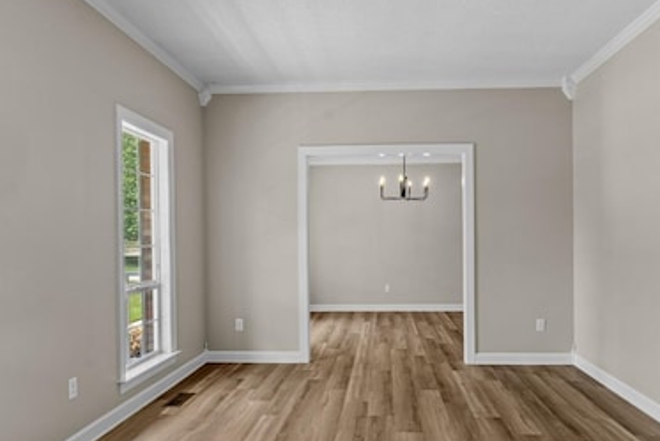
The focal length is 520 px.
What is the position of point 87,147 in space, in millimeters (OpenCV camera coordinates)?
(-1472, -433, 3261)

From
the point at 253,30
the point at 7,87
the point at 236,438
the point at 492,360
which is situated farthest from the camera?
the point at 492,360

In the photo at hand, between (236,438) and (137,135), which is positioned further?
(137,135)

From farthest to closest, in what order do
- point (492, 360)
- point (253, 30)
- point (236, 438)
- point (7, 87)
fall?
point (492, 360)
point (253, 30)
point (236, 438)
point (7, 87)

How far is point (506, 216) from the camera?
16.4ft

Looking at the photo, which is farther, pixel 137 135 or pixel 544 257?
pixel 544 257

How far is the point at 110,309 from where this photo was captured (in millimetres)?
3480

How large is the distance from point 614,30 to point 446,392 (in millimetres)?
3065

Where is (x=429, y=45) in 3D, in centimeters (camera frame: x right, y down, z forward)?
(80, -138, 416)

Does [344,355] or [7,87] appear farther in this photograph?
[344,355]

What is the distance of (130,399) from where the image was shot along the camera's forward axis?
12.1ft

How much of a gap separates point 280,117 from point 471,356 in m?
3.04

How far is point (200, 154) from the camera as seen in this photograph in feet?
17.2

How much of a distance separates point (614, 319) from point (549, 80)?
7.69 feet

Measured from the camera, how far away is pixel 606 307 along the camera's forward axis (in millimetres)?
4201

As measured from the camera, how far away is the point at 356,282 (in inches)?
361

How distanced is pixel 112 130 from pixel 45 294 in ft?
4.12

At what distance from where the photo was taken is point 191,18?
3728 millimetres

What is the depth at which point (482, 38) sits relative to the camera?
401 cm

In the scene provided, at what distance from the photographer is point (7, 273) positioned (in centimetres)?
254

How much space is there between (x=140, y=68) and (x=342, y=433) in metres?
3.01

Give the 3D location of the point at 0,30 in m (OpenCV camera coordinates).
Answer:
(-1.55, -0.89, 2.57)

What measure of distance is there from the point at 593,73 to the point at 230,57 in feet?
10.3
